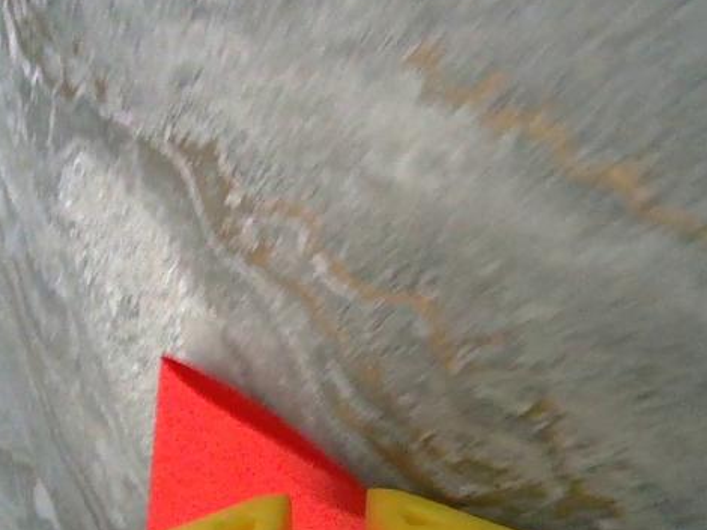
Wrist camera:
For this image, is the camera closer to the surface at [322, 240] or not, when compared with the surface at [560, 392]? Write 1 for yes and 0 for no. 0
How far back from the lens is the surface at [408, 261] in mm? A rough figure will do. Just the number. 83
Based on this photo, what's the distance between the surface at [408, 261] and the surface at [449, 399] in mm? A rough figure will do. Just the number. 20
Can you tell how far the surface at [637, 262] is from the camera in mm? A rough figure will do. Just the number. 64
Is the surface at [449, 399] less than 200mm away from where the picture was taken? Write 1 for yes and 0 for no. 1
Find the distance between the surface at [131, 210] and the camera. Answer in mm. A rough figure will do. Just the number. 127
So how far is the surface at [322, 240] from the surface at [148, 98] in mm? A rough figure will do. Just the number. 52
